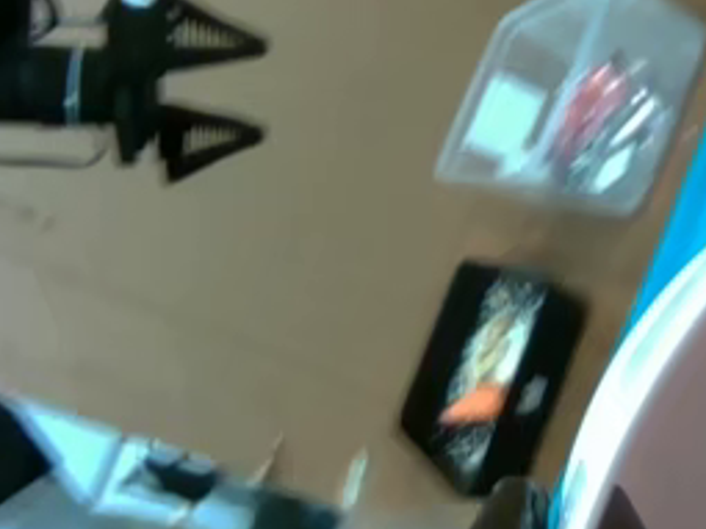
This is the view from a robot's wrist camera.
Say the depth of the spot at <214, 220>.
The spot at <214, 220> sits about 111.4 centimetres away.
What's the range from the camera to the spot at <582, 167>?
About 72.6 centimetres from the camera.
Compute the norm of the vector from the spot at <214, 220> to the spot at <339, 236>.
Approximately 14.4 centimetres.
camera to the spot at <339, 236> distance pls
Around 112.2 centimetres.
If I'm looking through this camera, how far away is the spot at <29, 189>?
Close to 110.3 centimetres.
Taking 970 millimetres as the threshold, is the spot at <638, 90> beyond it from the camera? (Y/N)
N
